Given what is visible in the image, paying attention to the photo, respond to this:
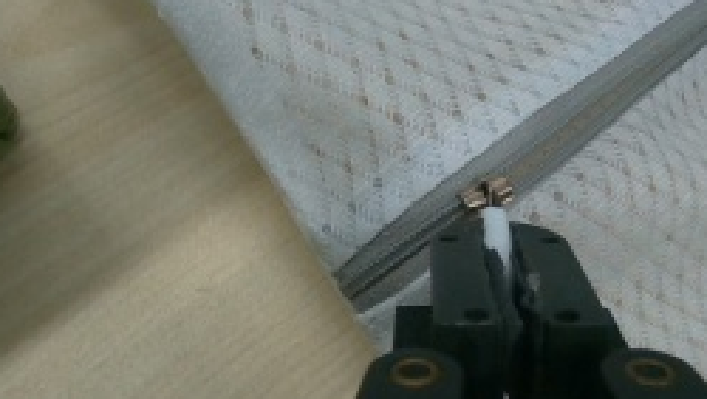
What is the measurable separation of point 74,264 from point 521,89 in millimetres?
113

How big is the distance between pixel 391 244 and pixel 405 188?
0.015 metres

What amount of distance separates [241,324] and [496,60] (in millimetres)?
94

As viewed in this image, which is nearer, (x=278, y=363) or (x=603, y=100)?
(x=278, y=363)

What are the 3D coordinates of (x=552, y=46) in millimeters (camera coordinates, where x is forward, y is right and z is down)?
(167, 56, -43)

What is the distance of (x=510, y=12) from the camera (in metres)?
0.172

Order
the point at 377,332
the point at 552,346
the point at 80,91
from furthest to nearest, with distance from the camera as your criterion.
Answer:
the point at 80,91 → the point at 377,332 → the point at 552,346

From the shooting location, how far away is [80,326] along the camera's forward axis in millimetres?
130

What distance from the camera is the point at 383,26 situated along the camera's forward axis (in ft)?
0.538

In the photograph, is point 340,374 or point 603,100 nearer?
point 340,374

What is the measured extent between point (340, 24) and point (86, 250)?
3.12 inches

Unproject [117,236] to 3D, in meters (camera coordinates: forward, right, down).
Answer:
(0.138, -0.049, 0.008)

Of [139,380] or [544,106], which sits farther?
[544,106]

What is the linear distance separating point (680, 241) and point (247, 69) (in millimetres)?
115

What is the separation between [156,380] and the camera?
0.126m

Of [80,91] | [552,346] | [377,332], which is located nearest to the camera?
[552,346]

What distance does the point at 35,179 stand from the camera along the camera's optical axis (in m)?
0.141

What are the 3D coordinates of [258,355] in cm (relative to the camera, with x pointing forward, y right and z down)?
(13.0, -1.9, 3.2)

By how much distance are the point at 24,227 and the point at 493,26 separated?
0.123 metres

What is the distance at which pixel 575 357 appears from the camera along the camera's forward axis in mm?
74

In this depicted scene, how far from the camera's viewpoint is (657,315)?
0.134m

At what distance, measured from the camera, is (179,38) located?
15.4cm

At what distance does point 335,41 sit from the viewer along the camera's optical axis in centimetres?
15.6
